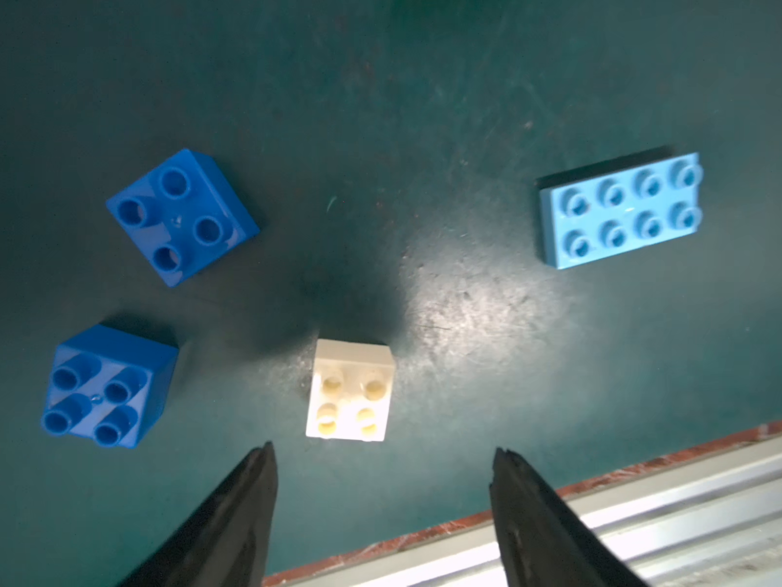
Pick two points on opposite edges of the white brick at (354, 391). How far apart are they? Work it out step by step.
True size ≈ 3.0 cm
Edge pixels: (311, 387), (390, 396)
Apparent size = √((390 − 311)² + (396 − 387)²) = 80 px
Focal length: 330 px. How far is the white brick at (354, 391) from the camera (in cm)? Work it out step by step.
Distance from the camera = focal length × true size / apparent size = 330 × 3.0 / 80 = 12.4 cm
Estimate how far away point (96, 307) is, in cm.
12.6
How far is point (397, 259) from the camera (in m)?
0.14
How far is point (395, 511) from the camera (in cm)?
16.3
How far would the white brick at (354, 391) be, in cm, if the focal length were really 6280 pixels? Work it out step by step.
Distance from the camera = focal length × true size / apparent size = 6280 × 3.0 / 80 = 235.5 cm
